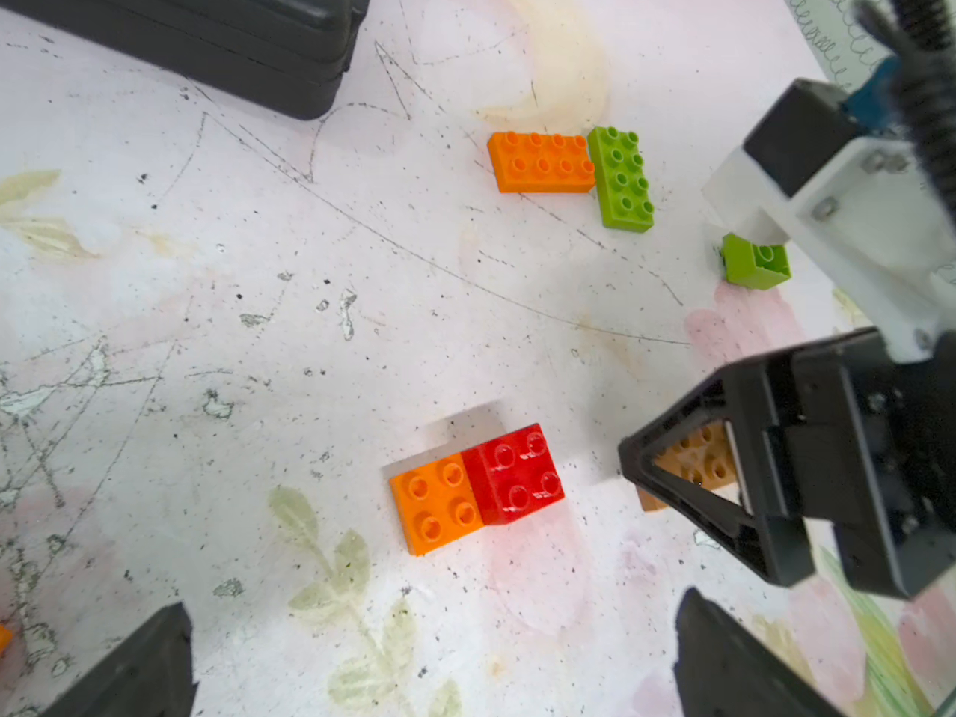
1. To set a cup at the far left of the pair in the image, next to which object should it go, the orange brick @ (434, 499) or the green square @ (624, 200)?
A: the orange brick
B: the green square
A: the orange brick
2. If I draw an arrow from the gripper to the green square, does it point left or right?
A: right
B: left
A: right
